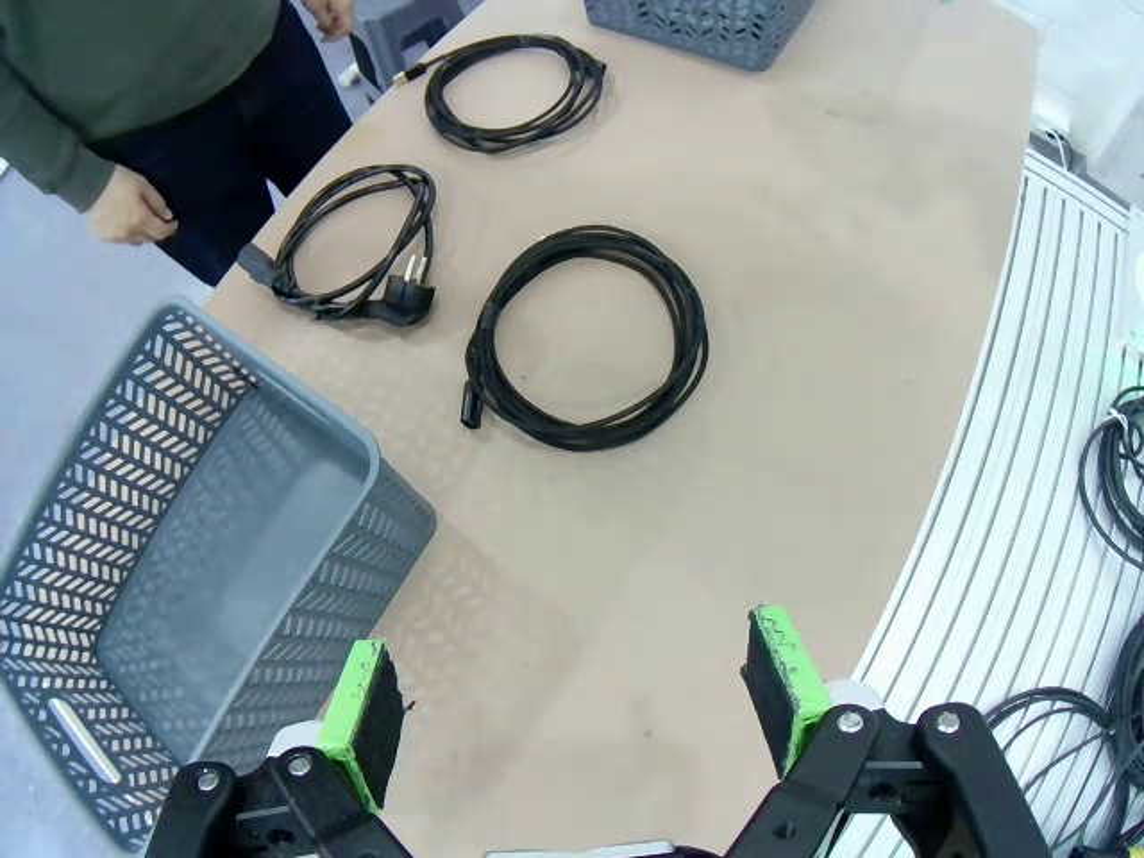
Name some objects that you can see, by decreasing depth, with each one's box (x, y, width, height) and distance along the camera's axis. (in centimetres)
- black power cord: [395, 36, 211, 118]; 52.7 cm
- coiled black cable: [1078, 386, 66, 182]; 51.9 cm
- black power cord: [238, 164, 198, 163]; 44.3 cm
- black power cord: [461, 225, 247, 227]; 43.5 cm
- gray plastic basket: [0, 302, 434, 545]; 42.6 cm

